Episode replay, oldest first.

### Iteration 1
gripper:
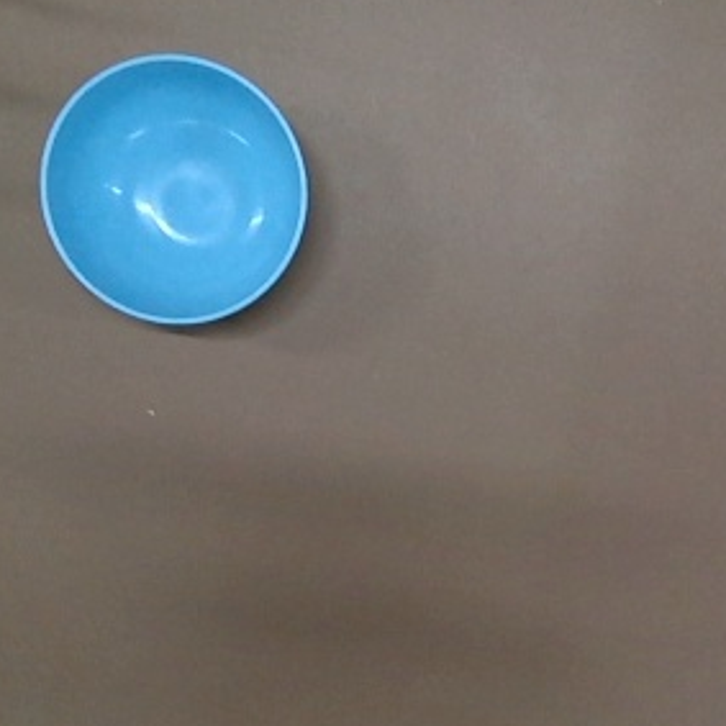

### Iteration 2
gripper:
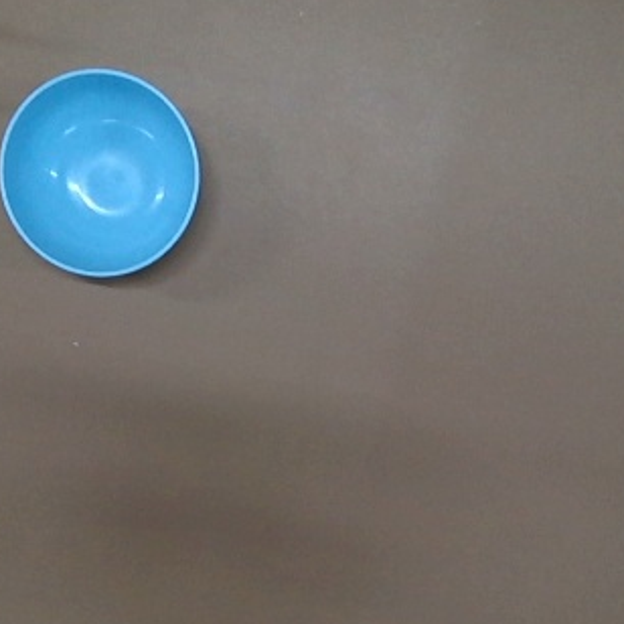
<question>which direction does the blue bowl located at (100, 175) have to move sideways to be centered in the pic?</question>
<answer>right</answer>
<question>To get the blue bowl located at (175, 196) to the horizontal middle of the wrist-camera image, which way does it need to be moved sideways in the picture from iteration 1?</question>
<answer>right</answer>
